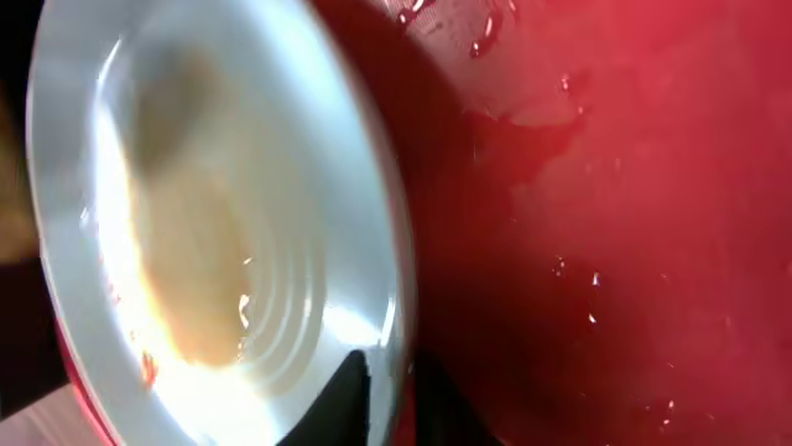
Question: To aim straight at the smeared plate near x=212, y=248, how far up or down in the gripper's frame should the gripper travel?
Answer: up: 5 mm

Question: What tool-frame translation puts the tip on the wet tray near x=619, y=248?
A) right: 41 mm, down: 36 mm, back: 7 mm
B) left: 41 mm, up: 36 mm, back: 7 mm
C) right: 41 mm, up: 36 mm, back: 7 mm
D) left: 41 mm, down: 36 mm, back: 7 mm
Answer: C

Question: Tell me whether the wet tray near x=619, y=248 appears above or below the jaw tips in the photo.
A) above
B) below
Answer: A

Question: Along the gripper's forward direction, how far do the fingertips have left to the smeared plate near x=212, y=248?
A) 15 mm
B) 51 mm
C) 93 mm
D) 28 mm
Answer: B

